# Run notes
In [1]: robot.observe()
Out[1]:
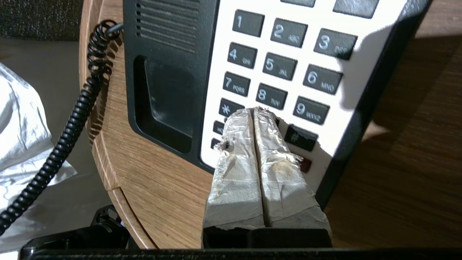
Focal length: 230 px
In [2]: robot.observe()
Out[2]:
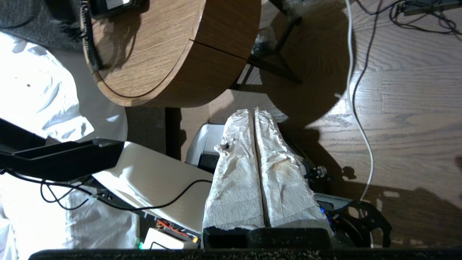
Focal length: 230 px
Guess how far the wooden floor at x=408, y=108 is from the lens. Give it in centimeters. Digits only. 67.8
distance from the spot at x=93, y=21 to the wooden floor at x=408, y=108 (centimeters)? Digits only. 87.2
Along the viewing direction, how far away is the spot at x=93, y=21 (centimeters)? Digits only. 52.2
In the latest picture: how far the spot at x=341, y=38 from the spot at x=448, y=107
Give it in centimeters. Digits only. 35.6
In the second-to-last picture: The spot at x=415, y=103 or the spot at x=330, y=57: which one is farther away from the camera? spot at x=415, y=103
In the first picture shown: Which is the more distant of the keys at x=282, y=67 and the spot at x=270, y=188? keys at x=282, y=67
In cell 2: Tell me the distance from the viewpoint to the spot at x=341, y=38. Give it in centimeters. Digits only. 75.6
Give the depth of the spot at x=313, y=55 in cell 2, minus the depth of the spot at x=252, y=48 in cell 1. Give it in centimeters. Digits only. 70.7
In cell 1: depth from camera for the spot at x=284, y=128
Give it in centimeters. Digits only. 11.3
